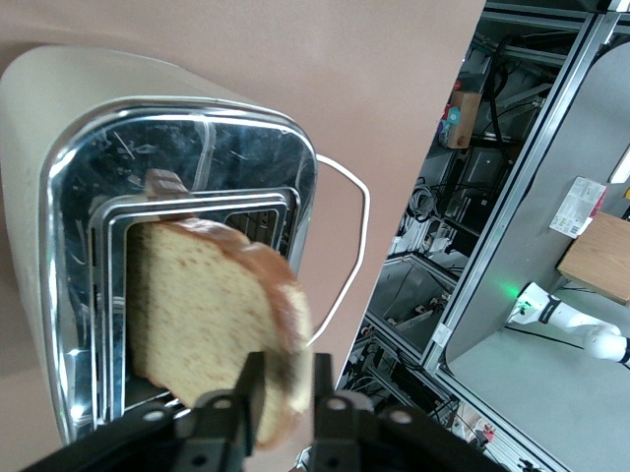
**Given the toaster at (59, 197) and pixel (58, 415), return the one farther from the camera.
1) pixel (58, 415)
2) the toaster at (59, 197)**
1) pixel (58, 415)

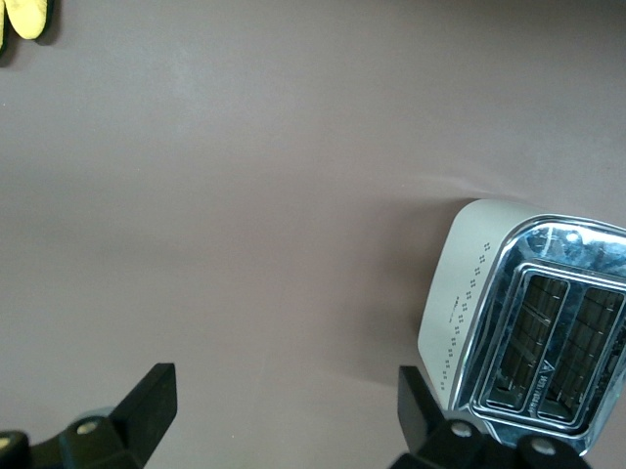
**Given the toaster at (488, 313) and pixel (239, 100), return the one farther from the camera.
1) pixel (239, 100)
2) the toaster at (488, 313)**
1) pixel (239, 100)

